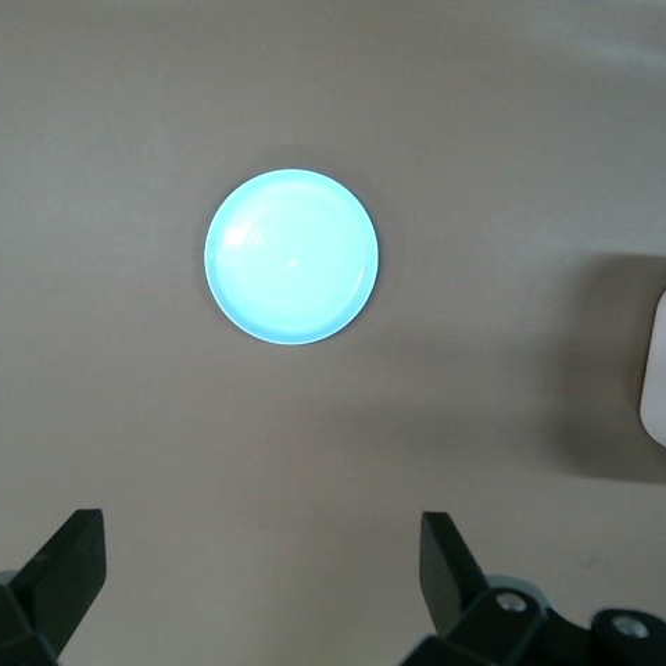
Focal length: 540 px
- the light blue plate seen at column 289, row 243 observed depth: 0.59m
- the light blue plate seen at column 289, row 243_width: 0.19m
